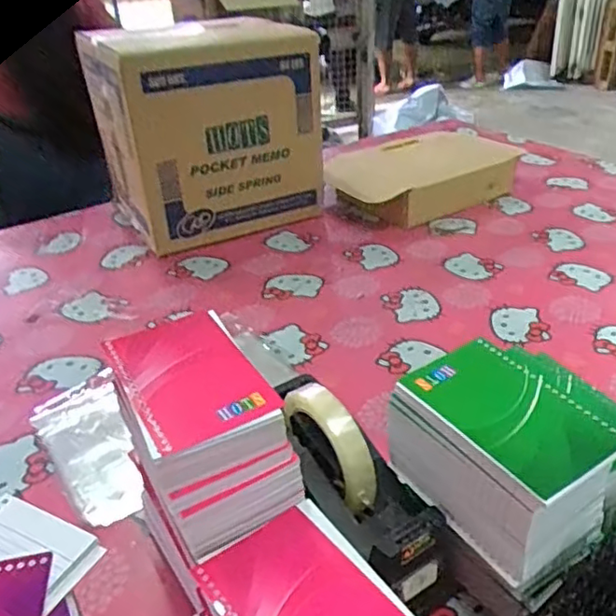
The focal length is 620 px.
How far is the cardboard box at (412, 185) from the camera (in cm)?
115.8
